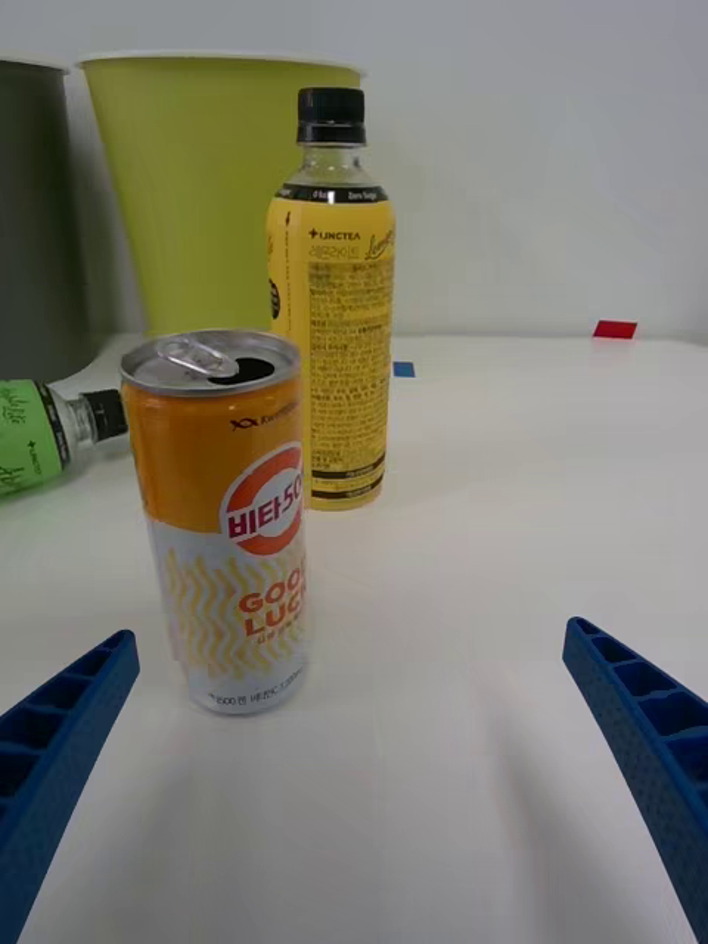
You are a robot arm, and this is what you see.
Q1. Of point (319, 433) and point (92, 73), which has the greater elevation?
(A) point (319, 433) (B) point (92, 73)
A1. B

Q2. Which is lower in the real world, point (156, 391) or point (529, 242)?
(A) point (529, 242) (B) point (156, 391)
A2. A

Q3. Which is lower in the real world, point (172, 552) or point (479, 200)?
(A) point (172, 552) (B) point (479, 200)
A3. A

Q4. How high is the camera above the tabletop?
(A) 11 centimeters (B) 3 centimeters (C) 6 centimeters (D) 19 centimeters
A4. D

